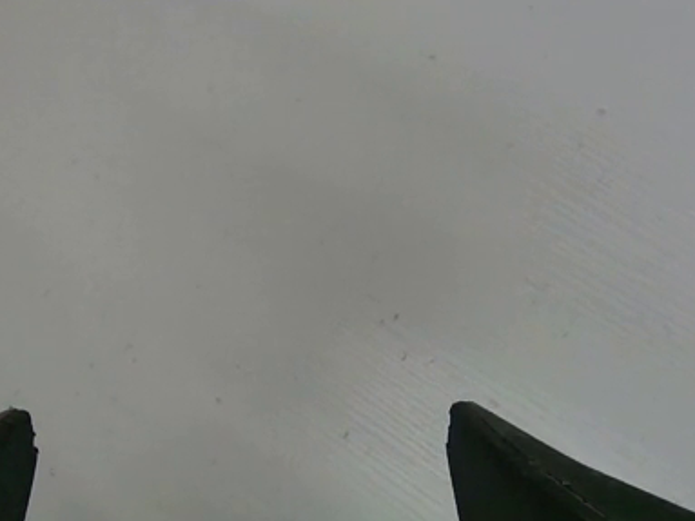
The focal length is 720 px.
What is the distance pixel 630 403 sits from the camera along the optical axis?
1.054 feet

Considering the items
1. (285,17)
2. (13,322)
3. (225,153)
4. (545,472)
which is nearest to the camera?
(545,472)

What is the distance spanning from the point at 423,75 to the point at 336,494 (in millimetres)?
212

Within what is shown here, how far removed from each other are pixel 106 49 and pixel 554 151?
0.24 metres

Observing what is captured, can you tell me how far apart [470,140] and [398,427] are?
5.71 inches

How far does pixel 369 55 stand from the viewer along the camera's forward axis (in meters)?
0.38

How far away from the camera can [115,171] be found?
362 millimetres

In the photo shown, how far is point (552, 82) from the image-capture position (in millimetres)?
377

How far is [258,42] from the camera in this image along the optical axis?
15.23 inches

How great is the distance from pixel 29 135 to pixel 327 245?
0.17 meters

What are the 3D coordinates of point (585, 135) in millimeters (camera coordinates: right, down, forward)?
(113, -59, 366)

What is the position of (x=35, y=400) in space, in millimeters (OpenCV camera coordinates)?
(-148, 66, 321)

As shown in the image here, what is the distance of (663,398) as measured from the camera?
32.2cm

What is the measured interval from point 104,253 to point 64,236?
0.02m

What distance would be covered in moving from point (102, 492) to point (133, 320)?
8.2cm

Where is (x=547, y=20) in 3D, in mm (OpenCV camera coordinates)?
(100, -120, 389)

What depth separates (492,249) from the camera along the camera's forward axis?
346 millimetres

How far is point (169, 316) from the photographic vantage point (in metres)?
0.34

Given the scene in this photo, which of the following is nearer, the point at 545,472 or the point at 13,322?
the point at 545,472

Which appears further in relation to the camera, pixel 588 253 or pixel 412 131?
pixel 412 131

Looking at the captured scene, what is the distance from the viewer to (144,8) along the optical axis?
39.6 centimetres

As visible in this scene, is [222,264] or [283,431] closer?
[283,431]

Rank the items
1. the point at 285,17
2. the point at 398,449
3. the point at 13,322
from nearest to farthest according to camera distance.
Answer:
the point at 398,449 < the point at 13,322 < the point at 285,17
